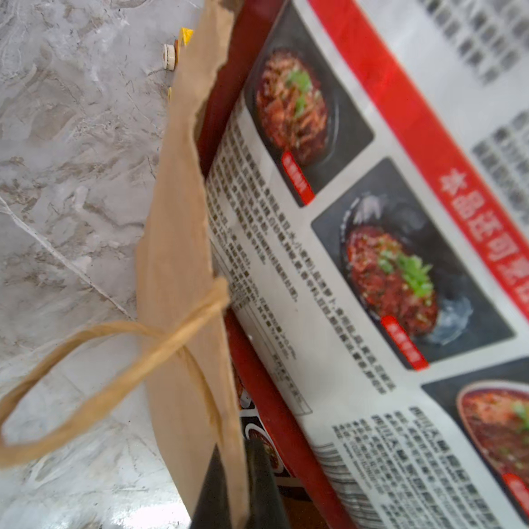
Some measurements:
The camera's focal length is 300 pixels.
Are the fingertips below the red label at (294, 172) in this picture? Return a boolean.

true

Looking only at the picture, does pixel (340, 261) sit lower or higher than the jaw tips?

higher

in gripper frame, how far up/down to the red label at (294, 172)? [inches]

3.0 in up

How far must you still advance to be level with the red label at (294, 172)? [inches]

0.5 in

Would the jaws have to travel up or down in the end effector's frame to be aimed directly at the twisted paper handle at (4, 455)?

down

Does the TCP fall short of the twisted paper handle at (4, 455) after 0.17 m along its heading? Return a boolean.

false

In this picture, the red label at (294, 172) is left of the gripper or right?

right

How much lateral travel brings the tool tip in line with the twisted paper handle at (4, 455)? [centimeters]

20.6 cm left

